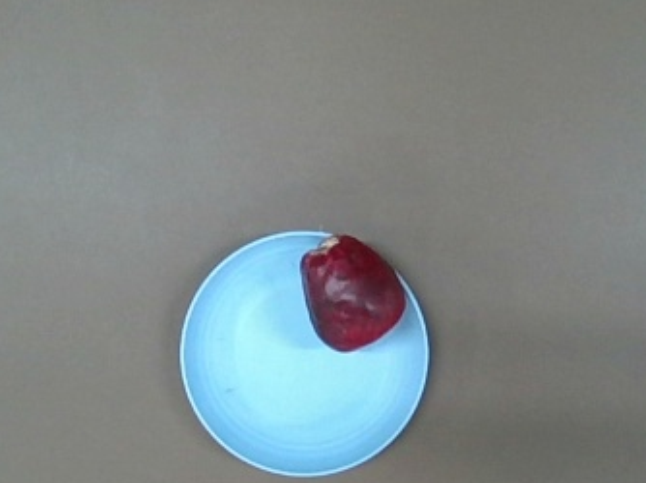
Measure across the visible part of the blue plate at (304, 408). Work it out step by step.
True size ≈ 20.1 cm
Opposite edges: (196, 292), (407, 422)
Size in the image = √((407 - 196)² + (422 - 292)²) = 248 px
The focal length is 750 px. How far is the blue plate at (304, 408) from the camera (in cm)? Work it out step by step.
Distance = focal length × true size / size in the image = 750 × 20.1 / 248 = 60.8 cm
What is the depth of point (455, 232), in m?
0.620
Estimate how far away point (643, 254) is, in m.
0.623
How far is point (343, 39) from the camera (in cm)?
60.4
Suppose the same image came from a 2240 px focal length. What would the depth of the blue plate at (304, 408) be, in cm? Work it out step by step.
Distance = focal length × true size / size in the image = 2240 × 20.1 / 248 = 181.5 cm
